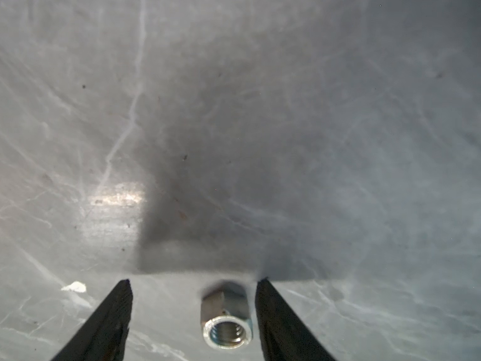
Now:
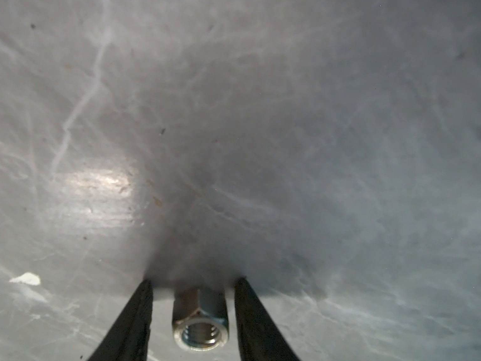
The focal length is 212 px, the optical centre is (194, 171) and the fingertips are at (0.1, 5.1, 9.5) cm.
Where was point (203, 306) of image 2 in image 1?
[227, 307]
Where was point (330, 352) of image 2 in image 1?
[353, 352]
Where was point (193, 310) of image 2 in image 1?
[219, 311]
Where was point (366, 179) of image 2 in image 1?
[367, 186]
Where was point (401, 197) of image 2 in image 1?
[403, 200]
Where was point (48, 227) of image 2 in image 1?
[93, 241]
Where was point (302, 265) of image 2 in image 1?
[316, 267]
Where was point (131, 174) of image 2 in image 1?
[160, 194]
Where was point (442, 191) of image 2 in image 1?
[444, 192]
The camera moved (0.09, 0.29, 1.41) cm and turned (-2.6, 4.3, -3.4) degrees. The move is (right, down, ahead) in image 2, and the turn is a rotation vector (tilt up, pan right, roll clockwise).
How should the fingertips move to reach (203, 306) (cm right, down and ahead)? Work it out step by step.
Match in image 1: (227, 307)
Lens distortion: small
Corrected for the turn = (227, 307) rotated by (2.6, -4.3, 3.4) degrees = (203, 294)
Shift in y = 294 - 306 = -12 px
Pixels from centre = 294 - 171 = 123 px
Depth = (focal length · move down - pixels from centre · move ahead) / shift = (212 · 0.29 - 123 · 1.41) / (-12) = (61.48 - 173.43) / (-12) = -111.95 / (-12) = 9.3 cm
Right of the camera ≈ 0.4 cm
Down from the camera ≈ 5.5 cm
Offset = (right, down, depth) - fingertips = (0.4, 5.5, 9.3) - (0.1, 5.1, 9.5) = (0.3, 0.4, -0.2) cm
Between the fingers? yes
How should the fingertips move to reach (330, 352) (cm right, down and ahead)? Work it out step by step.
Match in image 1: (353, 352)
Lens distortion: small, but non-square pixels can throw off triangulation
Estimated depth ≈ 11.3 cm
Right of the camera ≈ 7.3 cm
Down from the camera ≈ 9.0 cm
Offset = (right, down, depth) - fingertips = (7.3, 9.0, 11.3) - (0.1, 5.1, 9.5) = (7.2, 3.9, 1.8) cm
Between the fingers? no
